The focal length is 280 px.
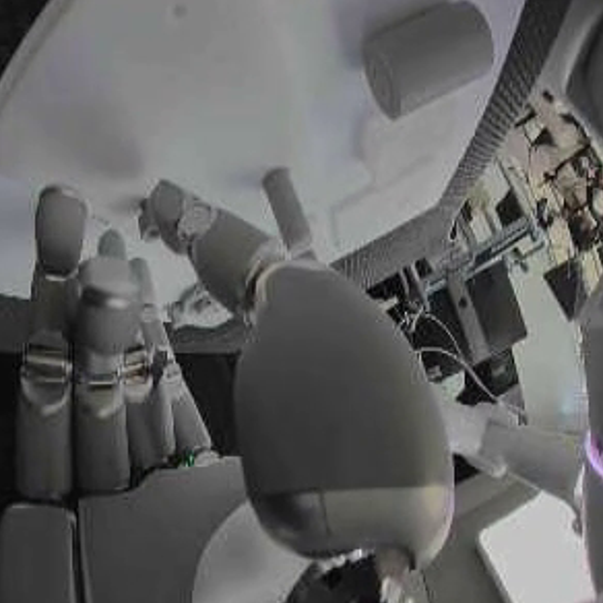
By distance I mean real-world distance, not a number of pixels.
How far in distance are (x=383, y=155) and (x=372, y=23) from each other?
99mm

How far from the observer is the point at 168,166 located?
115mm

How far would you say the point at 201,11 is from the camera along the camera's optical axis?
0.220ft

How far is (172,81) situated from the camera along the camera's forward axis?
0.268ft

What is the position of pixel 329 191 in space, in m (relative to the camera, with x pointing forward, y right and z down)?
(0.214, 0.024, -0.068)

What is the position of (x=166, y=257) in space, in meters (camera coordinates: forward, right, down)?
(0.184, -0.097, -0.026)

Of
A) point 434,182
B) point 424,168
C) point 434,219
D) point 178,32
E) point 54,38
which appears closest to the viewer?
point 54,38

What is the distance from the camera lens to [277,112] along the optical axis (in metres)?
0.124

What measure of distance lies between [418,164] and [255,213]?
0.156m

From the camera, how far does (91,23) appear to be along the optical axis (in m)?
0.049

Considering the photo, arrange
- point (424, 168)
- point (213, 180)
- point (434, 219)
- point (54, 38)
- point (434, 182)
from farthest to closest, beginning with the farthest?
point (434, 219), point (434, 182), point (424, 168), point (213, 180), point (54, 38)

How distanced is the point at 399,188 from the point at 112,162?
0.254 m

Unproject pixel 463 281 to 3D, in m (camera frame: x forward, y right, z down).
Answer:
(1.213, 0.754, -0.069)

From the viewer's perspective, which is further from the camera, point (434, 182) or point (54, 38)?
point (434, 182)

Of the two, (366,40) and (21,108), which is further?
(366,40)

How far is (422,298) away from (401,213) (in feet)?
3.084

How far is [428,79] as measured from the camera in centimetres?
10.9

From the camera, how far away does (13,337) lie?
16.9cm

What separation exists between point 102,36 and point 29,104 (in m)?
0.032

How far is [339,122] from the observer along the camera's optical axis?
15.2cm

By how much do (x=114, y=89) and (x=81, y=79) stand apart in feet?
0.042

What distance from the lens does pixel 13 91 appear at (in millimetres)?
45

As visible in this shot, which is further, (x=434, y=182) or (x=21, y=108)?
(x=434, y=182)
